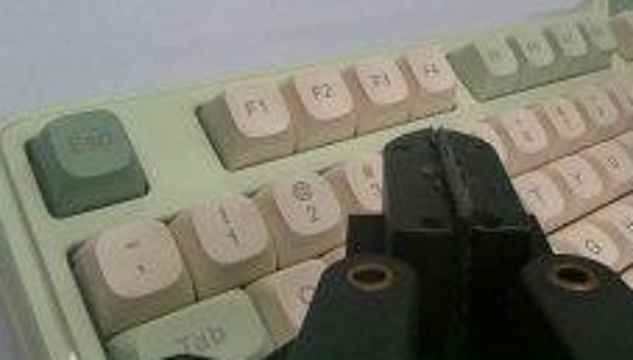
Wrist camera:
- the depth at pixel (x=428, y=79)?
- 7 inches
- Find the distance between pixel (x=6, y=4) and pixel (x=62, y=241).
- 4 inches
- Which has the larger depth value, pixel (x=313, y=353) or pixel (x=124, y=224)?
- pixel (x=124, y=224)
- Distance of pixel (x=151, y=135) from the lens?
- 6 inches
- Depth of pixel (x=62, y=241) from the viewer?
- 5 inches
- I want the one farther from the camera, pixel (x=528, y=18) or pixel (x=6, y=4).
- pixel (x=528, y=18)
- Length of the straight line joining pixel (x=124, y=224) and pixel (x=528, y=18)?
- 9 inches
